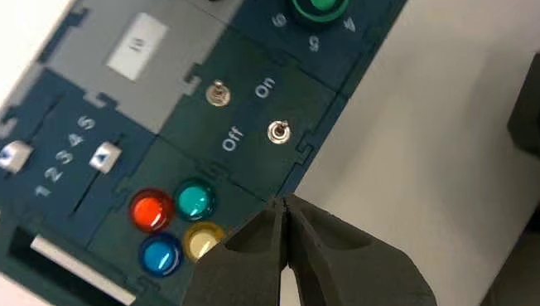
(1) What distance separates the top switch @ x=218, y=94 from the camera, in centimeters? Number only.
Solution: 27.1
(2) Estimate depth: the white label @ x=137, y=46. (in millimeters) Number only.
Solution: 269
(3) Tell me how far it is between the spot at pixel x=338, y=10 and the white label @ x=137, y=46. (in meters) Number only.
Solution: 0.152
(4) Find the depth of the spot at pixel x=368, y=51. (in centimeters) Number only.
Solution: 27.9
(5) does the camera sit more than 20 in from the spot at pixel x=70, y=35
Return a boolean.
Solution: False
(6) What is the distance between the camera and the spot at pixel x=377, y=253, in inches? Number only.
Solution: 3.4
